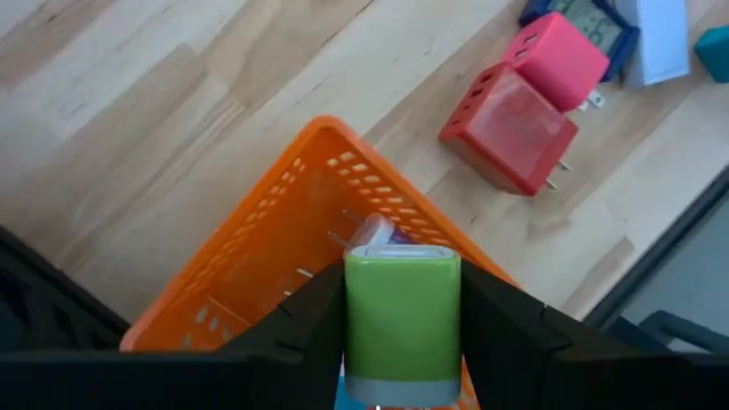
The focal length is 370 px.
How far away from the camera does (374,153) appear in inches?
5.23

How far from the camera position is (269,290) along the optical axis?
0.621 feet

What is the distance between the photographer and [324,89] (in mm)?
182

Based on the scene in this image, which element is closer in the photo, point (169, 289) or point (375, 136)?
point (169, 289)

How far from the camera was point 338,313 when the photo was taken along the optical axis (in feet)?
0.272

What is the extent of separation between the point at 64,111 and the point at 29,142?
0.78 inches

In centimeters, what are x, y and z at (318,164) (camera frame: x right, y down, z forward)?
(-2.5, -2.2, 18.4)

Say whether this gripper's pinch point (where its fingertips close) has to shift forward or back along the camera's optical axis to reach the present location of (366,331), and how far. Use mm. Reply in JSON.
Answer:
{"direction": "back", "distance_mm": 30}

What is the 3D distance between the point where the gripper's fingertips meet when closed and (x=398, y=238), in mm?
78

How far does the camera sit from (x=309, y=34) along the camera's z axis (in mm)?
177

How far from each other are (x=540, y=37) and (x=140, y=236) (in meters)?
0.212

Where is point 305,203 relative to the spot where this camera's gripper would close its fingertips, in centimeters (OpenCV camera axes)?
(-4.1, -2.2, 7.7)

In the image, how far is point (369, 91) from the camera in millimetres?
188

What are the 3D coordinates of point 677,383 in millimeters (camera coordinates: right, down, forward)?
(31, 18, 37)

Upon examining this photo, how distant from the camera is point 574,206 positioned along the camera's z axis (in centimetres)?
22.7

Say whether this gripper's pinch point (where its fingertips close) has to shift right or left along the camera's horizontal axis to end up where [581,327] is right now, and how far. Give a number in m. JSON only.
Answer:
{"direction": "right", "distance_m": 0.028}

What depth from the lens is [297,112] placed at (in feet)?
0.594

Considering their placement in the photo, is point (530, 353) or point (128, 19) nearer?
point (530, 353)

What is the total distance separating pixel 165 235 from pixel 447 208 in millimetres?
145

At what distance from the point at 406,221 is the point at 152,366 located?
0.475ft

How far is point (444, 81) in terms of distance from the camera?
196 millimetres

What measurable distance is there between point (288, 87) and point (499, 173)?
0.115 metres

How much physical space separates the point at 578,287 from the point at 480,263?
0.427ft

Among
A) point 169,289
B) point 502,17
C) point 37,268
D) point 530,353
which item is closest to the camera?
point 530,353

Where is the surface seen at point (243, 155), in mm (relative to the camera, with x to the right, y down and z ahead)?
(-60, -26, 178)

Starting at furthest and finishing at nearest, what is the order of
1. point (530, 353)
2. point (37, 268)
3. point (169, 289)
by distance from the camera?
point (37, 268) → point (169, 289) → point (530, 353)

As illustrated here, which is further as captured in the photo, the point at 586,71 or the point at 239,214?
the point at 586,71
